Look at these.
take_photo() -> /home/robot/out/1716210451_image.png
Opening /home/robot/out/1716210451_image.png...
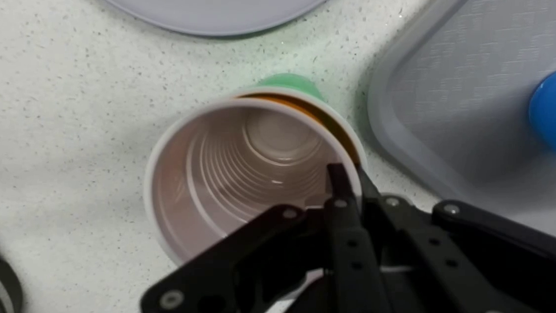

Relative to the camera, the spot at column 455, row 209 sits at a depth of 120 mm.
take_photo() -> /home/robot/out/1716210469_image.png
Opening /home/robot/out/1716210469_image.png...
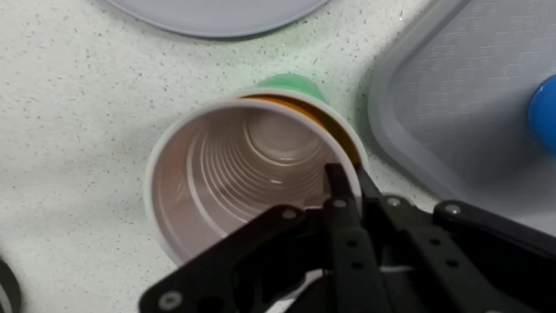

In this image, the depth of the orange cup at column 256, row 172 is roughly 231 mm.
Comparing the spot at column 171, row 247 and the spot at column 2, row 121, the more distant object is the spot at column 2, row 121.
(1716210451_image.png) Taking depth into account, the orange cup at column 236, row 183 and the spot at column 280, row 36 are 119 mm apart.
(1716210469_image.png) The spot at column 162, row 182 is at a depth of 161 mm.
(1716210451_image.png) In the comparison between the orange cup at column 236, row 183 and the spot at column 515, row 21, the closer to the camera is the orange cup at column 236, row 183.
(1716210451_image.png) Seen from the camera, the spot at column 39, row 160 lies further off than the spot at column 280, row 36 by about 69 mm.
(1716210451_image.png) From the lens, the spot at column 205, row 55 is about 275 mm away.
